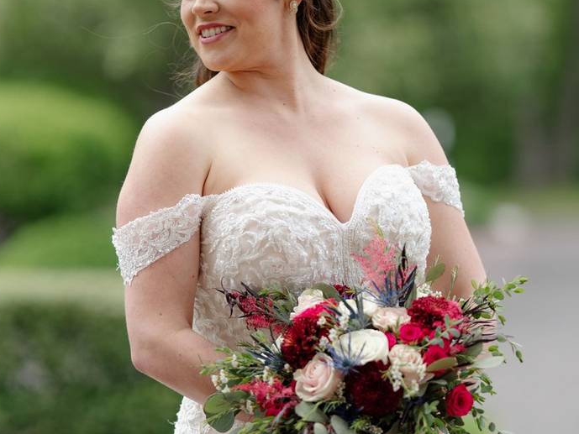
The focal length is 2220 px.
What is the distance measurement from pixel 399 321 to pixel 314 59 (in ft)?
6.11

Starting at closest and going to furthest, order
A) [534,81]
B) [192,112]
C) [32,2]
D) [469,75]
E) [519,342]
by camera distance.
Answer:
1. [192,112]
2. [519,342]
3. [32,2]
4. [469,75]
5. [534,81]

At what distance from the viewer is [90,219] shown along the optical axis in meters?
29.3

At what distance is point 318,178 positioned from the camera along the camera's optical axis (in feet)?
19.6

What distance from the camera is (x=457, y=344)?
5.04 metres

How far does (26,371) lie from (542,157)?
55.8 meters

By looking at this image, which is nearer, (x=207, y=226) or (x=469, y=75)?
(x=207, y=226)

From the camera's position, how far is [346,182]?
19.7 feet

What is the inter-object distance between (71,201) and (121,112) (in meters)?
8.49

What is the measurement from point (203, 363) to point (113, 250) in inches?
811

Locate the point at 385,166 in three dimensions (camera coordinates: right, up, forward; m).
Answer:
(0.27, 0.14, 6.16)

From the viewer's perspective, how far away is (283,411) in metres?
4.87

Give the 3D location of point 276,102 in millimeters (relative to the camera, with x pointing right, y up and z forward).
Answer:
(-38, 319, 6211)

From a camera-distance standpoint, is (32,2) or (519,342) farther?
(32,2)

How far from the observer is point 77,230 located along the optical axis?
27.8 meters

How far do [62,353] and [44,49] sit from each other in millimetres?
24962

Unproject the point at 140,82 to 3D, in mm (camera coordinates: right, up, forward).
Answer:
(-2650, 2395, 39591)

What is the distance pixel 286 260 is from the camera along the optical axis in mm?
5640

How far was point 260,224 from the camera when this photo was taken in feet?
18.4

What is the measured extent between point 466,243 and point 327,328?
1595mm

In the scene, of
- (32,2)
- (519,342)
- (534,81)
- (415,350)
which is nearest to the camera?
(415,350)

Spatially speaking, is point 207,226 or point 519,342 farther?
point 519,342

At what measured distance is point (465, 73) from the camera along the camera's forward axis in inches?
2105
